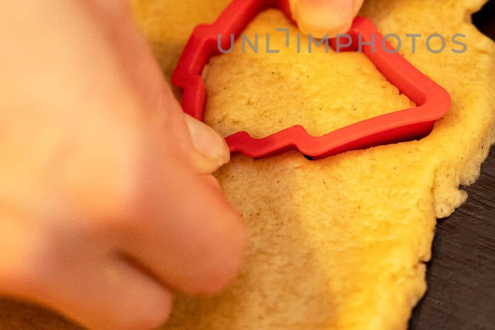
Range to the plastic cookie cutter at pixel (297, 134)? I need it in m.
I'd say 0.231 m.
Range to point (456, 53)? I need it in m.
I'd say 0.252 m.
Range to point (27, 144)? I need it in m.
I'd say 0.168 m.
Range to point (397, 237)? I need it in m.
I'd say 0.221 m.
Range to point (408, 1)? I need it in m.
I'd say 0.265 m.
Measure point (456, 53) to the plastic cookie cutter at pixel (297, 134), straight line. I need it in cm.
roughly 4.8 cm
